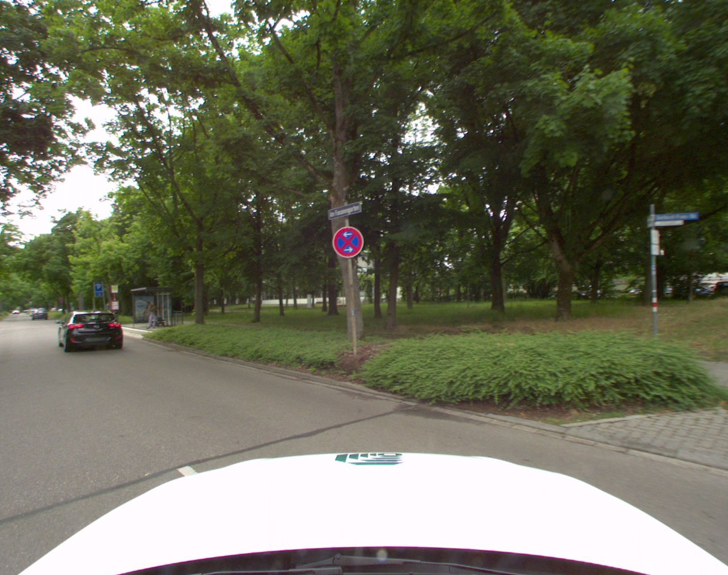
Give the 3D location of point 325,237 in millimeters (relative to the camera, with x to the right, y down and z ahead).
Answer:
(-1548, -1958, 16459)

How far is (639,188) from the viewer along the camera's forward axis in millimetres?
13179

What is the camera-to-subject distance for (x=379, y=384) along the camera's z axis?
23.0 ft

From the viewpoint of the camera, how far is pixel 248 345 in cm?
1116

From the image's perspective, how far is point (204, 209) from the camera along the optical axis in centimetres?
1683

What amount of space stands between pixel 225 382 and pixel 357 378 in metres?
2.73

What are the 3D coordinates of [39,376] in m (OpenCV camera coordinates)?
(-7.70, 2.08, 9.64)

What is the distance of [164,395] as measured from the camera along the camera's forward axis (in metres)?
6.95

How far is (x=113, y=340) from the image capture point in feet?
46.7

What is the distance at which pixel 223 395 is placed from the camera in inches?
276

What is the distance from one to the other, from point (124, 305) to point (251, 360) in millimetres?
52211

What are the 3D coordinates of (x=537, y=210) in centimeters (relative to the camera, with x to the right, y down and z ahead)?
(537, -236, 1281)

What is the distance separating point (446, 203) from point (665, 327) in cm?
724

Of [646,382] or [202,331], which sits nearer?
[646,382]

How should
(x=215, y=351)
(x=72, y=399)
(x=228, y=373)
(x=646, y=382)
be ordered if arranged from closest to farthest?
(x=646, y=382) < (x=72, y=399) < (x=228, y=373) < (x=215, y=351)

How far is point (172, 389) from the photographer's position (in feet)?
25.1

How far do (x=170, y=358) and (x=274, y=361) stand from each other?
4779 mm

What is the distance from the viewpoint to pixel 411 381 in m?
6.37

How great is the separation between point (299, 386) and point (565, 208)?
11.7 m

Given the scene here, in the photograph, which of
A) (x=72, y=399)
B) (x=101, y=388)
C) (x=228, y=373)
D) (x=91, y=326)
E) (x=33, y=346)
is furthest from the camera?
(x=33, y=346)

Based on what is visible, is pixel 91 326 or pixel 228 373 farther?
pixel 91 326

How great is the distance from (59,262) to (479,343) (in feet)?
183

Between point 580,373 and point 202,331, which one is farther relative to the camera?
point 202,331
